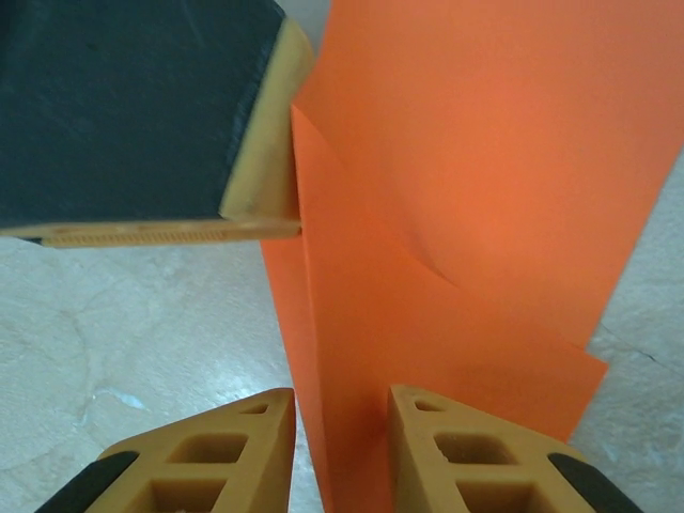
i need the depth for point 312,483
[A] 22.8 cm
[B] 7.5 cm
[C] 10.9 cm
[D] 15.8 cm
C

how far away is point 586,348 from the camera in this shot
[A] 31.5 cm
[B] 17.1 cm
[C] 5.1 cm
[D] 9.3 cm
D

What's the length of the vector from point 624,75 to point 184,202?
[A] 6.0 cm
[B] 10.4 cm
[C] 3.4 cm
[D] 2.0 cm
B

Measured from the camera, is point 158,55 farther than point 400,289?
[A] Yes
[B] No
B

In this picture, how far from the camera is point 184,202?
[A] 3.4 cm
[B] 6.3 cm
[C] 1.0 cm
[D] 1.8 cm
B

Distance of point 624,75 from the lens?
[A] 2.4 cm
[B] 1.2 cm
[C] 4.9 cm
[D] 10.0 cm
D

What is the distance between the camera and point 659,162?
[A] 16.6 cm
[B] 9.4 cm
B

